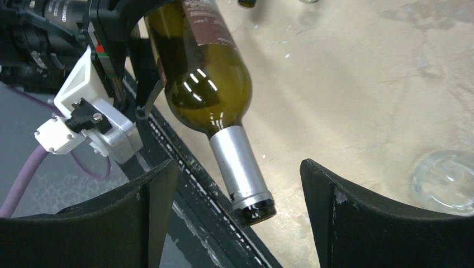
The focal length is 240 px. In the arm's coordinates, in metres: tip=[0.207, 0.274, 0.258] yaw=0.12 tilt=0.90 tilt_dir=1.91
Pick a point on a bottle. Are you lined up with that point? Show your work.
Bottle: pixel (204, 75)
Going straight down, the gripper lands at: (247, 158)
Offset right in the image ≈ -0.034 m
Offset up in the image ≈ 0.061 m
Image right, in the arm's axes = (cos(yaw), sin(yaw)) = (cos(0.12), sin(0.12)) = (0.993, 0.120)
Image up, in the arm's axes = (-sin(yaw), cos(yaw)) = (-0.120, 0.993)
Move = offset right × image right + offset up × image up = -0.034 × (0.993, 0.120) + 0.061 × (-0.120, 0.993) = (-0.041, 0.056) m
Target = tip + move = (0.207, 0.274) + (-0.041, 0.056) = (0.166, 0.330) m
Distance to move = √((-0.041)² + 0.056²) = 0.069 m
Lined up (within 0.02 m)? 0.069 ≥ 0.02, so no
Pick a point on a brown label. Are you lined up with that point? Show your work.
Brown label: pixel (209, 29)
Going straight down, the gripper lands at: (247, 158)
Offset right in the image ≈ -0.035 m
Offset up in the image ≈ 0.101 m
Image right, in the arm's axes = (cos(yaw), sin(yaw)) = (cos(0.12), sin(0.12)) = (0.993, 0.120)
Image up, in the arm's axes = (-sin(yaw), cos(yaw)) = (-0.120, 0.993)
Move = offset right × image right + offset up × image up = -0.035 × (0.993, 0.120) + 0.101 × (-0.120, 0.993) = (-0.047, 0.096) m
Target = tip + move = (0.207, 0.274) + (-0.047, 0.096) = (0.160, 0.370) m
Distance to move = √((-0.047)² + 0.096²) = 0.107 m
Lined up (within 0.02 m)? 0.107 ≥ 0.02, so no
